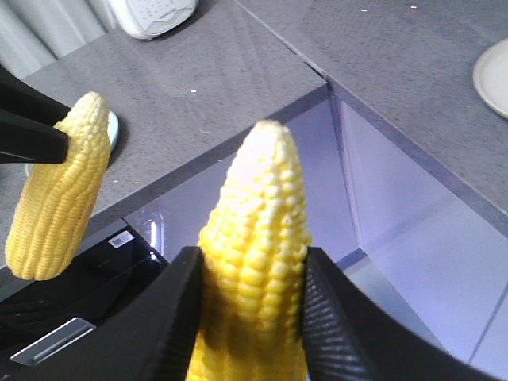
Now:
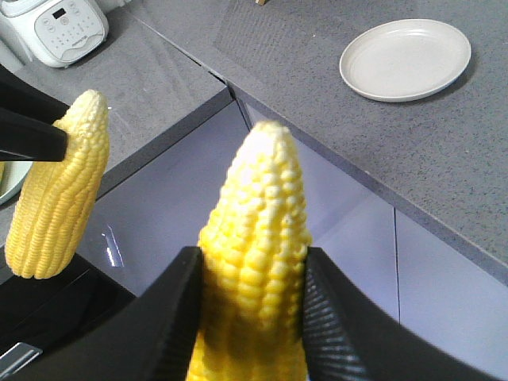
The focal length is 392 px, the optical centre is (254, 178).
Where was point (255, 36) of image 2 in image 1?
[363, 27]
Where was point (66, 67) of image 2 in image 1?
[149, 39]
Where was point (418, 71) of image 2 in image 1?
out of view
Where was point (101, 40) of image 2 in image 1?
[189, 15]
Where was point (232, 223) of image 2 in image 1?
moved
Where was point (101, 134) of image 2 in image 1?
moved
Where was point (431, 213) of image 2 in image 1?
out of view
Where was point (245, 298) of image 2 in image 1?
moved
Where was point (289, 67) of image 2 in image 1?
[404, 68]
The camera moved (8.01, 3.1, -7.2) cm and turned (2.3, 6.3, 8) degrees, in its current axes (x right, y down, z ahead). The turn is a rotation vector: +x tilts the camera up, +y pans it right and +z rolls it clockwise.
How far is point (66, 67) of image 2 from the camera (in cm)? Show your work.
Same point in image 1: (149, 39)
Lens distortion: small
Corrected for the turn = (149, 39) rotated by (-2.3, -6.3, -8) degrees = (85, 71)
Parallax in x = 85 - 66 = 19 px
Pixels from centre = 85 - 254 = -169 px
Depth = (focal length * move right - pixels from centre * move ahead) / parallax = (392 * 8.01 - (-169) * (-7.2)) / 19 = (3139.92 - 1216.8) / 19 = 1923.12 / 19 = 101.2 cm
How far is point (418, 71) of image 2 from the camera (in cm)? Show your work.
Same point in image 1: out of view, so can't triangulate
Estimated depth ~ 61.8 cm
